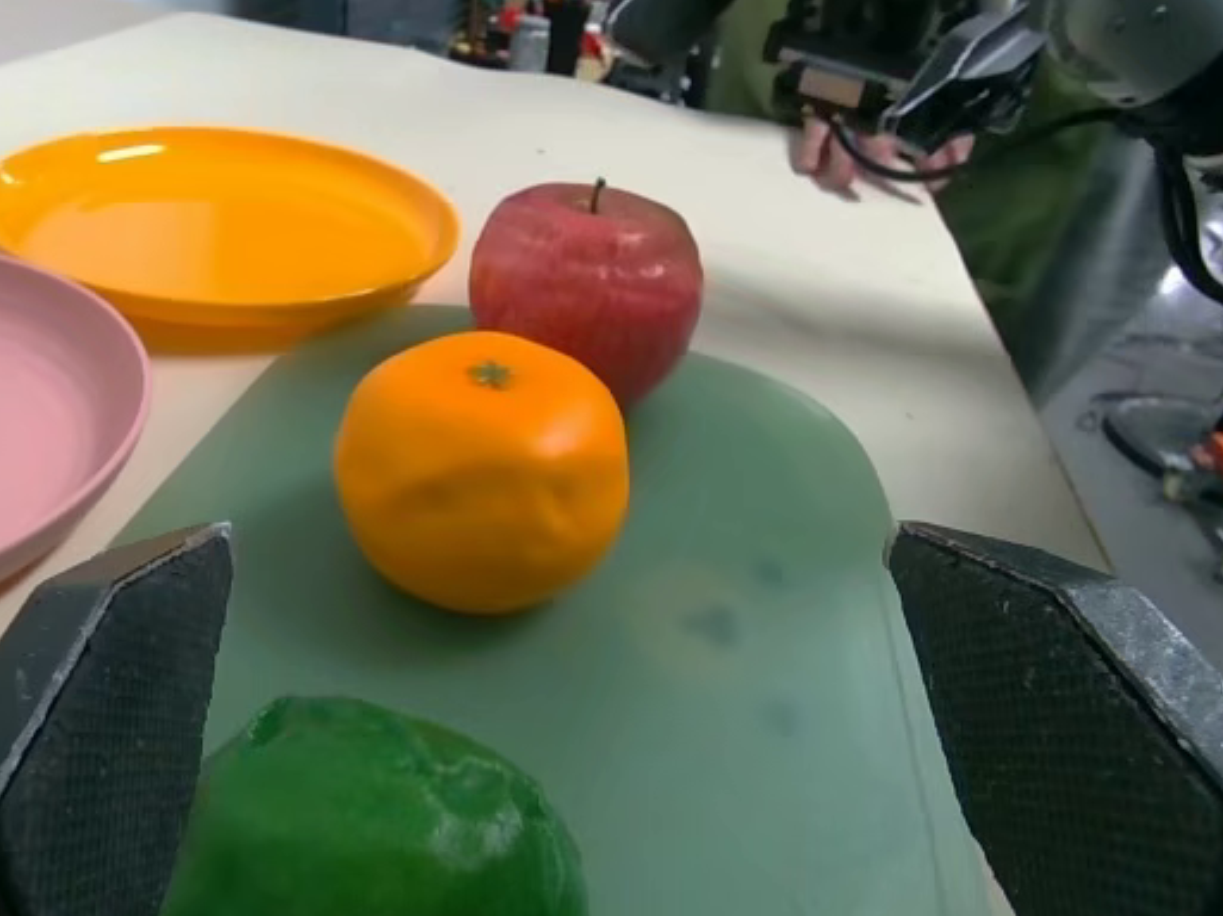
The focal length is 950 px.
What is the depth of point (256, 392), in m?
0.31
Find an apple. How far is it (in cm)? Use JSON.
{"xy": [585, 268], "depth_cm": 28.0}
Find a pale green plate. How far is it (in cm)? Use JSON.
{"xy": [711, 707], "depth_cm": 22.9}
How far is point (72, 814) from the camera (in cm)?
6.4
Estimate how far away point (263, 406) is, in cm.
30.7
